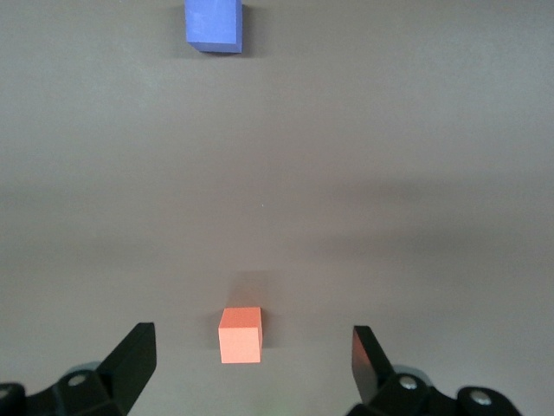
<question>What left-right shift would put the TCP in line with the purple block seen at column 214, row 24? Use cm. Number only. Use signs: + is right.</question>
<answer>-6.3</answer>
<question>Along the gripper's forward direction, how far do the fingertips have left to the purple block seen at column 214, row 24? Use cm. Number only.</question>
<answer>25.9</answer>
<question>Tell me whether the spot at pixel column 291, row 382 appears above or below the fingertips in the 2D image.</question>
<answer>below</answer>
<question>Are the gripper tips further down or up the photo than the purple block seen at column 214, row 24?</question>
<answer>down</answer>
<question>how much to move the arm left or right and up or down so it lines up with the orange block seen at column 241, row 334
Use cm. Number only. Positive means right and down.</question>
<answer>(-4.5, +17.2)</answer>
